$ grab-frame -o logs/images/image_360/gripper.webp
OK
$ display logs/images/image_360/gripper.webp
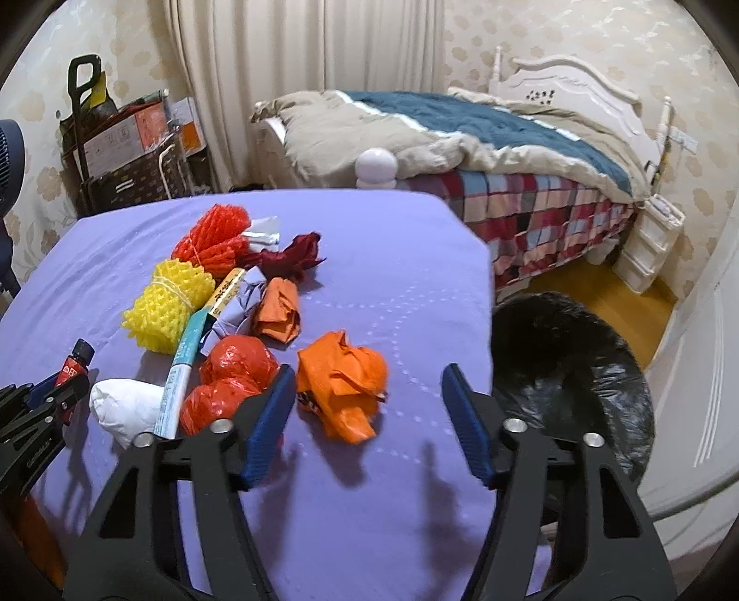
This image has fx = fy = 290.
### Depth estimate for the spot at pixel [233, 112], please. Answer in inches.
55.4

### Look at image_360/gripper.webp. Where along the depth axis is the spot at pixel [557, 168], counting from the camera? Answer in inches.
22.8

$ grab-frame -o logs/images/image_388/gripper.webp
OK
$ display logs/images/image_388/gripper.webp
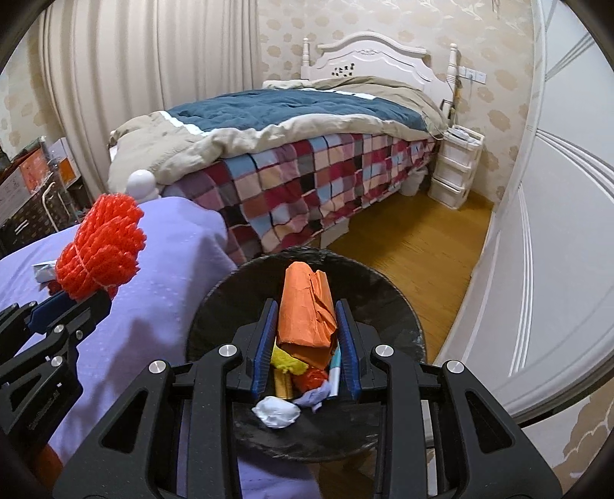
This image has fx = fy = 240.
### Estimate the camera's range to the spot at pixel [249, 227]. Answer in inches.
23.5

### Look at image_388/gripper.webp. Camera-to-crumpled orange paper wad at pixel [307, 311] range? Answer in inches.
4.3

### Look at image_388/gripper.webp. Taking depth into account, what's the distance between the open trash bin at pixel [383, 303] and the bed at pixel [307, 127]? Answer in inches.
20.2

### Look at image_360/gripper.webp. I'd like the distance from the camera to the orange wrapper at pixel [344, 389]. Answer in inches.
4.6

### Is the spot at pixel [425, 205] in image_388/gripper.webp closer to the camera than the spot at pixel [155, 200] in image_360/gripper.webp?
Nope.

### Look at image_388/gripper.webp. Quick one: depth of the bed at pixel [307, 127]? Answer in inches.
23.5

